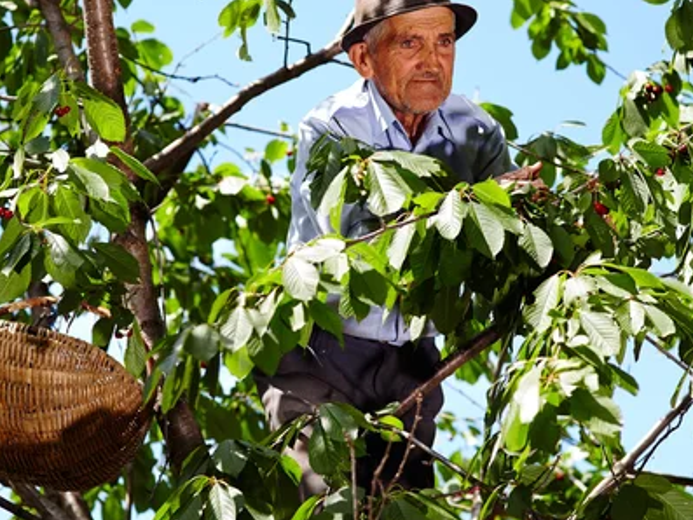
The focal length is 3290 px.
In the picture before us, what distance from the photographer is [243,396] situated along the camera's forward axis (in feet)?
43.0

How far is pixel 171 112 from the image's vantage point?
13488 millimetres

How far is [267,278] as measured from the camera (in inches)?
261

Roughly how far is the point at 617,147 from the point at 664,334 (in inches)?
151

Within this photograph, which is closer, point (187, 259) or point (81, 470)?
point (81, 470)

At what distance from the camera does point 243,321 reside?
643 cm

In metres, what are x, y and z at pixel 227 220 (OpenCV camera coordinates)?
(-0.43, -0.14, 12.02)

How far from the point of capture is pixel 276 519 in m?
7.16

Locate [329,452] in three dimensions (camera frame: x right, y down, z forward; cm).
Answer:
(-4, 39, 669)

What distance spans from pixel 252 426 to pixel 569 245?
5918 mm

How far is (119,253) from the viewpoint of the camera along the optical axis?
291 inches

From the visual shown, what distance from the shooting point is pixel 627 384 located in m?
6.04

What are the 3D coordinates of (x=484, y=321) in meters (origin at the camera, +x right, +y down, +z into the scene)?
(0.32, 0.15, 7.74)

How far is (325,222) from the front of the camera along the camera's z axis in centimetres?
770

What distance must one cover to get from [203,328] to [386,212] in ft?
1.55

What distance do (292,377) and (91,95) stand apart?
34.1 inches

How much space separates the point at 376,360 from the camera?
831 centimetres

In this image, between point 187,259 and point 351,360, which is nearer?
point 351,360

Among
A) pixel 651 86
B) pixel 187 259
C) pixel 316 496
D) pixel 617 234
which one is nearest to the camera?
pixel 316 496

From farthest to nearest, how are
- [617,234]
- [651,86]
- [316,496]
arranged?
1. [651,86]
2. [617,234]
3. [316,496]

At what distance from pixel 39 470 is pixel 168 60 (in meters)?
5.79

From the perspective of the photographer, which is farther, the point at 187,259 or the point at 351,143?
the point at 187,259

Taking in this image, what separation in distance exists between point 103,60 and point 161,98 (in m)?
3.75
